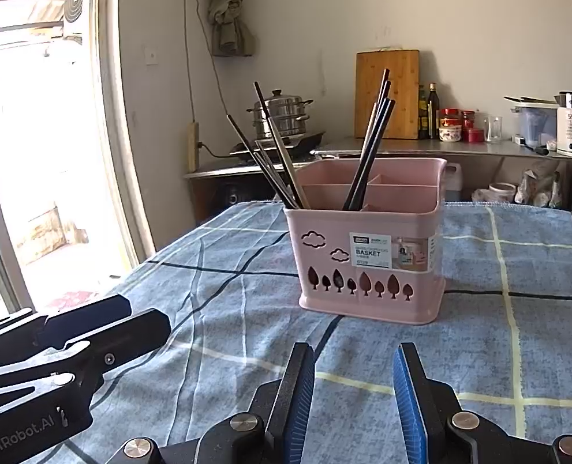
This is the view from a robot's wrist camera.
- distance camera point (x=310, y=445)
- 0.203 m
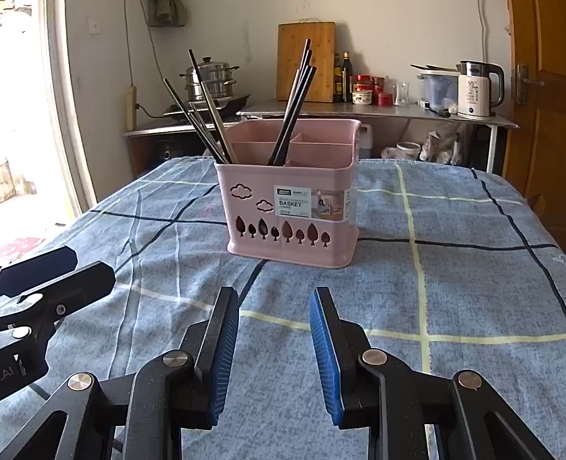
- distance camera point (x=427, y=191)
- 0.500 m
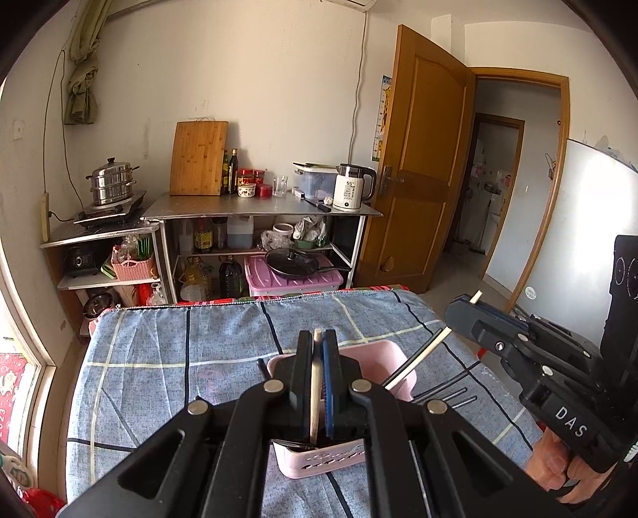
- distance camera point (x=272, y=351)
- 0.406 m
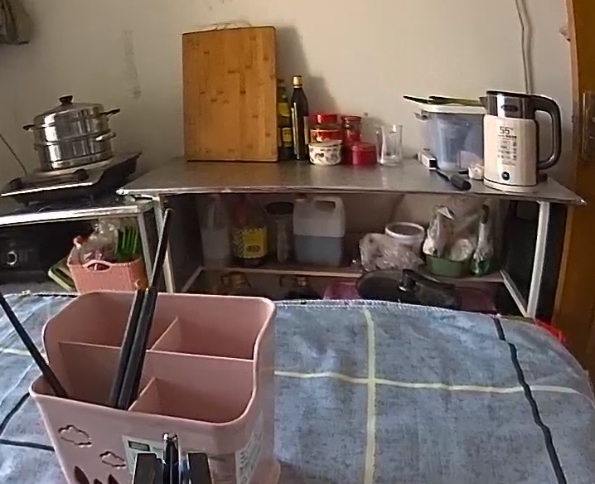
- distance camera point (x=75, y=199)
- 1.324 m
